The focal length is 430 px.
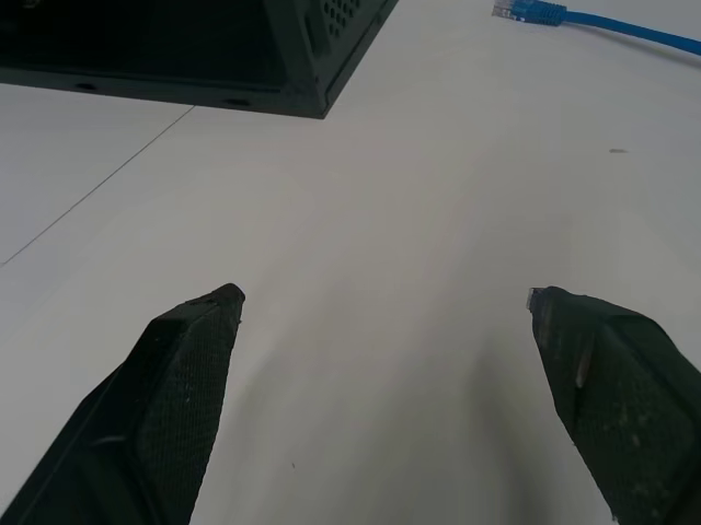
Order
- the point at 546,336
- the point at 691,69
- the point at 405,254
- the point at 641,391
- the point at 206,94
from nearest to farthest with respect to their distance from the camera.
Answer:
the point at 641,391, the point at 546,336, the point at 405,254, the point at 691,69, the point at 206,94

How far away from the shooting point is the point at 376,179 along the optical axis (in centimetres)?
20.4

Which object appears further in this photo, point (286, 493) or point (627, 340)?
point (286, 493)

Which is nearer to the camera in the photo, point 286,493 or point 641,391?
point 641,391

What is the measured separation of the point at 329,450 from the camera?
5.30 inches

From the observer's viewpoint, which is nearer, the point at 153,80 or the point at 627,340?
the point at 627,340

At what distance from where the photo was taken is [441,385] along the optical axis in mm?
140

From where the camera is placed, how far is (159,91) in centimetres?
26.4

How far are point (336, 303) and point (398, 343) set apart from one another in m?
0.03

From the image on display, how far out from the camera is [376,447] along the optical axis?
133 mm

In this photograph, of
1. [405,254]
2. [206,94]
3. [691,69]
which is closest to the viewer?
[405,254]

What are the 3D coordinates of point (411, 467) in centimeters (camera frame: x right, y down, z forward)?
(1.8, 6.0, 12.7)

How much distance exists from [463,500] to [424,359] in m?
0.04

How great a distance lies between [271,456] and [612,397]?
101mm

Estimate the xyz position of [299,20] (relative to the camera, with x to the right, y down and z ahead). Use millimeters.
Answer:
(-22, -111, 193)

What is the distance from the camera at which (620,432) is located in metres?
0.07

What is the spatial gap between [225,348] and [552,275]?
0.389 feet

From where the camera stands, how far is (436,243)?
0.571 feet

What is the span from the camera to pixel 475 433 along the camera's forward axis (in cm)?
12.8

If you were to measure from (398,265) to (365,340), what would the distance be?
0.112 ft

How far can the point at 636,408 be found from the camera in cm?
6.4

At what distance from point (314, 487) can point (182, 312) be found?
7.7 cm

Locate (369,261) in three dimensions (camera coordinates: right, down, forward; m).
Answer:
(0.008, -0.002, 0.175)
